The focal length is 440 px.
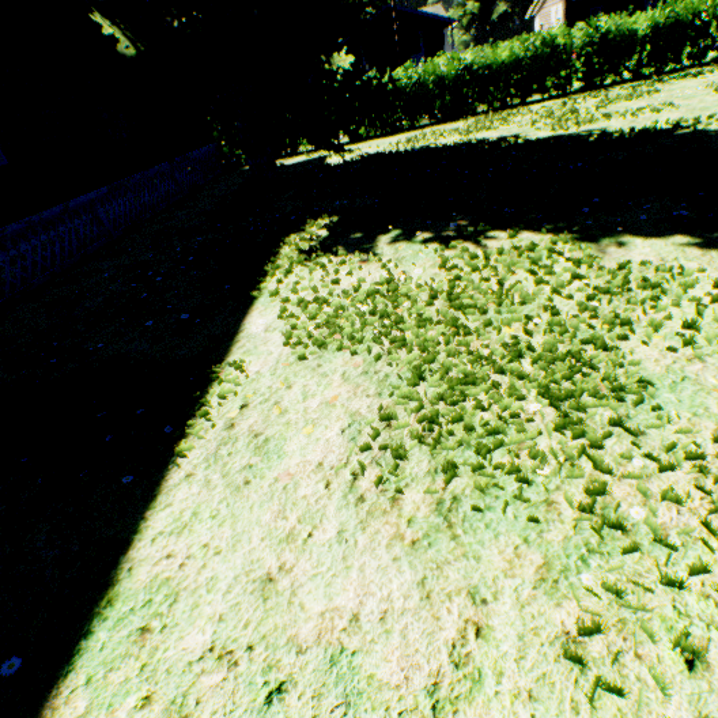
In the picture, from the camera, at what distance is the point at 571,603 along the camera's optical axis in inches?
70.1

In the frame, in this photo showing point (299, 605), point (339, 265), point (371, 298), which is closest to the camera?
point (299, 605)

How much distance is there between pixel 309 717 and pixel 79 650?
1223 mm

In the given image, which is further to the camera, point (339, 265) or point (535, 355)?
point (339, 265)

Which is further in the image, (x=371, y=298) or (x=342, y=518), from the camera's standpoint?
(x=371, y=298)

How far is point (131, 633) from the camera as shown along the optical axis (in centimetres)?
205

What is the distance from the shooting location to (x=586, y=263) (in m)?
4.47

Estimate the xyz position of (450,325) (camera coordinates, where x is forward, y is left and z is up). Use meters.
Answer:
(3.89, -0.82, 0.29)

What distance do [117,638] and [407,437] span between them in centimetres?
188

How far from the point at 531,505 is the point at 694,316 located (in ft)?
7.64

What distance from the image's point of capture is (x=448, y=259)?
17.2 feet

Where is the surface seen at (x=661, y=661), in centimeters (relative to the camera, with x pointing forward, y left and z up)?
(155, -112, -112)

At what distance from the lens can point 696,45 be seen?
1762 cm

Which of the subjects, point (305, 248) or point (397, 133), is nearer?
point (305, 248)

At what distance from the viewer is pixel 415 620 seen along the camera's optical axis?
184 centimetres

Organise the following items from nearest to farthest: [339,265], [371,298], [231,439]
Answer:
[231,439] → [371,298] → [339,265]

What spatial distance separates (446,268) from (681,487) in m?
3.38

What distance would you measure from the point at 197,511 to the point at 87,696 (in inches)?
38.8

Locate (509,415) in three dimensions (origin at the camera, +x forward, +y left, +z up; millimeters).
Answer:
(2793, -973, -370)

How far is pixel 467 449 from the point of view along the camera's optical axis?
2.65m

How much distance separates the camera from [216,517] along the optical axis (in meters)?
2.57

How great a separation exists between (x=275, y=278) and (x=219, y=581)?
4503mm

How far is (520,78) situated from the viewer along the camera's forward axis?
58.2 feet
